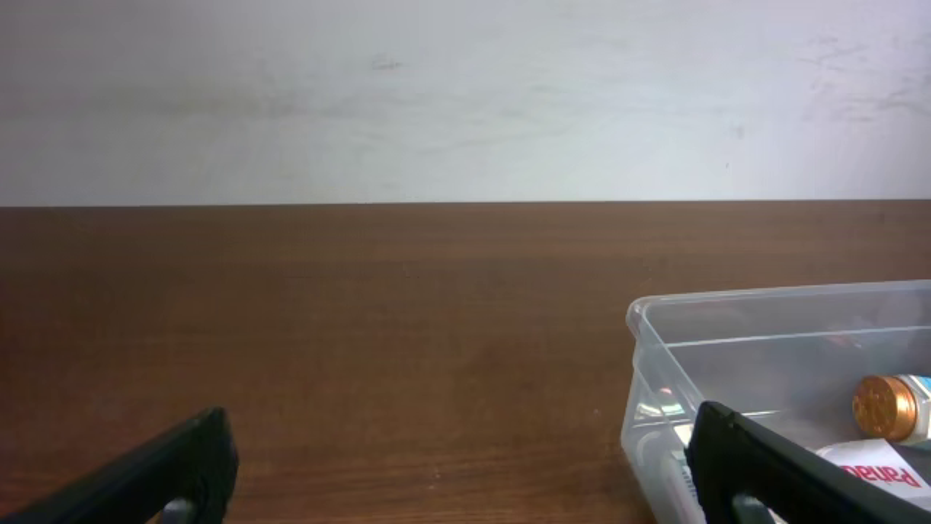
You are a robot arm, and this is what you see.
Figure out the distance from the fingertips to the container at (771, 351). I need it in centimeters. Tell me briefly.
The container at (771, 351) lies roughly 27.4 cm from the fingertips.
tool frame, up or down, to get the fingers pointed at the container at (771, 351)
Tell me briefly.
Go down.
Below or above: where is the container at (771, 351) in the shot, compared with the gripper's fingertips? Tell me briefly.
In the shot, the container at (771, 351) is above the gripper's fingertips.
